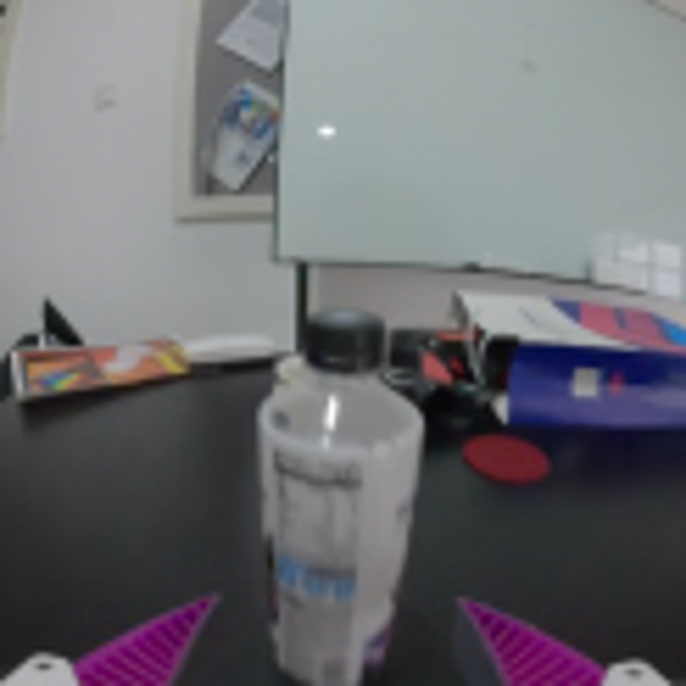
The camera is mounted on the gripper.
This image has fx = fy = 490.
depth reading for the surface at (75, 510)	34.6 centimetres
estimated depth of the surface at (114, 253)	144.6 centimetres
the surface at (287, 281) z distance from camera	146.9 centimetres
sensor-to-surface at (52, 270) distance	145.7 centimetres
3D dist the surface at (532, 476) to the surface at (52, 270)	161.1 centimetres
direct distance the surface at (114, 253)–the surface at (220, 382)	105.6 centimetres
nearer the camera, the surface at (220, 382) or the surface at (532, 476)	The surface at (532, 476)
